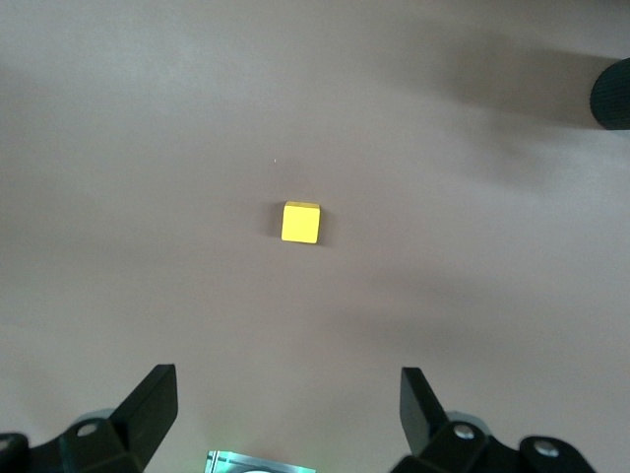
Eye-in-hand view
whats closer to the camera the point at x=265, y=69 or the point at x=267, y=451
Answer in JSON. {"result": "point at x=265, y=69"}
How much distance separates the camera from the point at x=138, y=86, in m? Answer in JSON. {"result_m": 0.530}
how far away is the point at x=219, y=91 from the camera in this shot
Use m. Answer in JSON. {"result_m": 0.532}
Find the depth of the point at x=210, y=394. Use m. Answer in JSON. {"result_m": 0.639}
How far is the point at x=574, y=151 from me, looking through this camera, in m? Answer in JSON. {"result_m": 0.553}
Say the depth of the point at x=279, y=138. Use m. Answer in JSON. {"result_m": 0.547}
